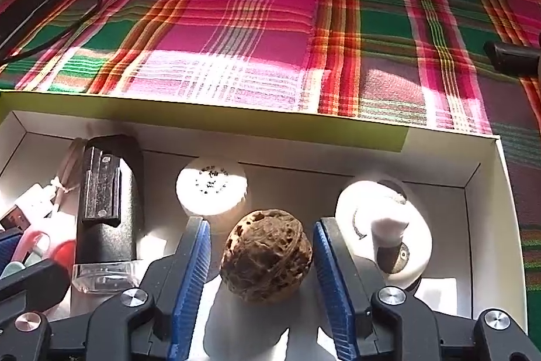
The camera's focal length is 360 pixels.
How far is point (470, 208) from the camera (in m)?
0.128
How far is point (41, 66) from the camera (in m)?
0.233
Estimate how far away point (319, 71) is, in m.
0.198
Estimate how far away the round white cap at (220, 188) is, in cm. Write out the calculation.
Actual span: about 2.7 cm
Edge pixels: (175, 185), (246, 191)
Span in the image = sqrt((246 - 175)^2 + (191 - 185)^2) = 71 px
Depth = focal length * actual span / span in the image = 360 * 2.7 / 71 = 13.7 cm
